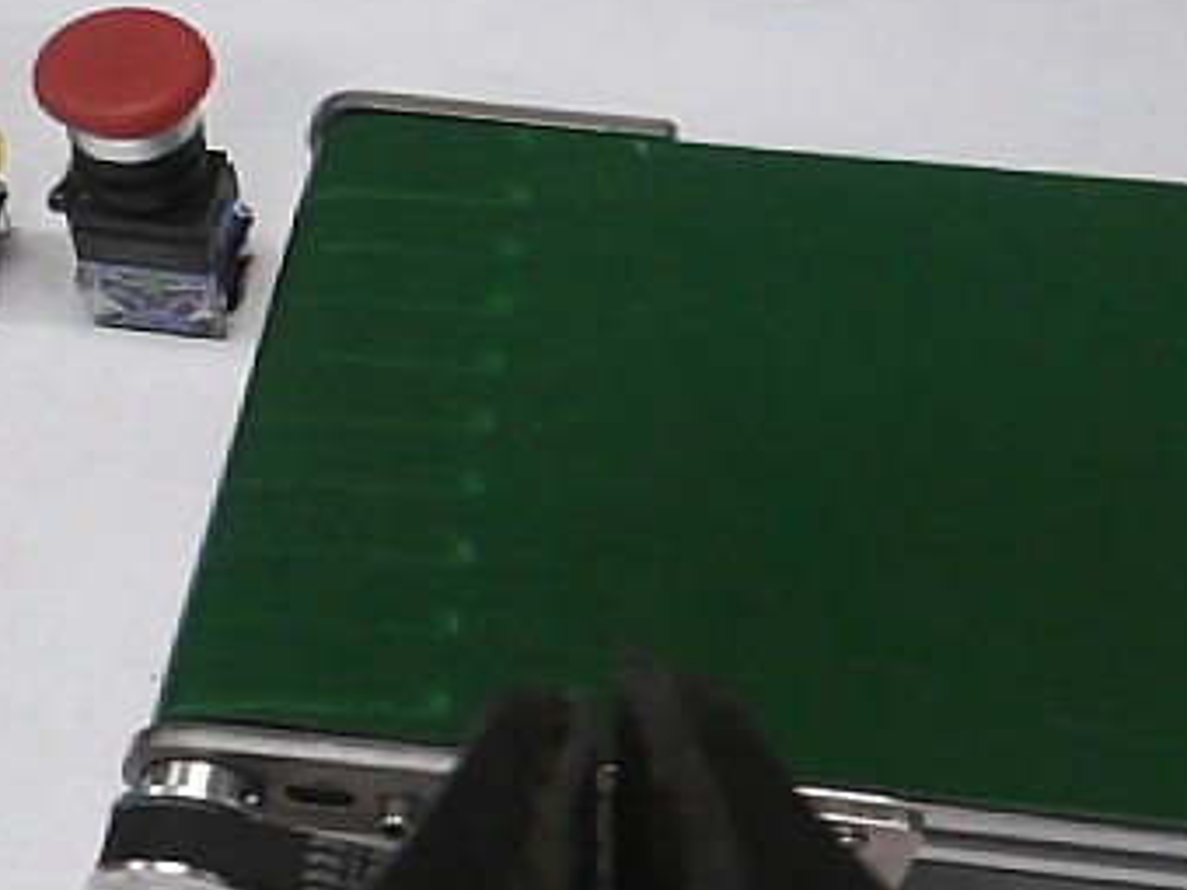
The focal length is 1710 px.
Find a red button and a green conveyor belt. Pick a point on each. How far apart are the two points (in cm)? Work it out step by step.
Red button: at (120, 75), depth ≈ 37.1 cm
Green conveyor belt: at (1150, 504), depth ≈ 32.0 cm
Difference in the image plane ≈ 22.5 cm
Depth difference = 37.1 - 32.0 = 5.1 cm
Distance = √(difference in the image plane² + depth difference²) = √(22.5² + 5.1²) = 23.1 cm
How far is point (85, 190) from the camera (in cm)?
39.2
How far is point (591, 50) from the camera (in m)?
0.494
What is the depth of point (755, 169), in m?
0.370
